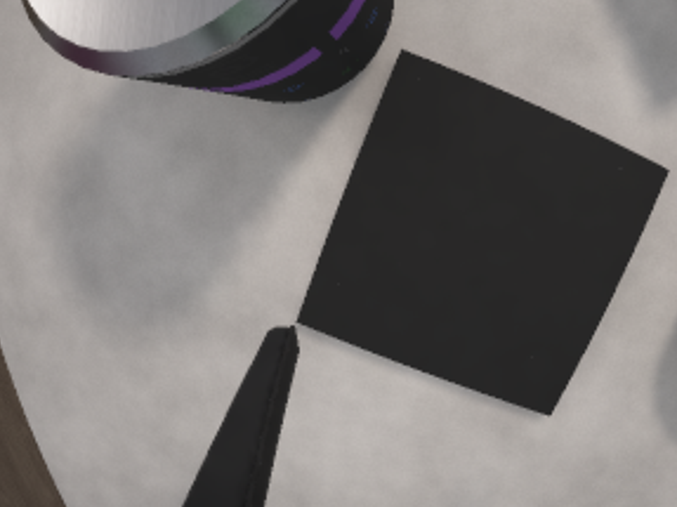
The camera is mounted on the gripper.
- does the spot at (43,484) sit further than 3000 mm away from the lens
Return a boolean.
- False
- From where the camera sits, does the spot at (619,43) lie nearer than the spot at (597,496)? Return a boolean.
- True
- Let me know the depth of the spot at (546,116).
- 171 mm
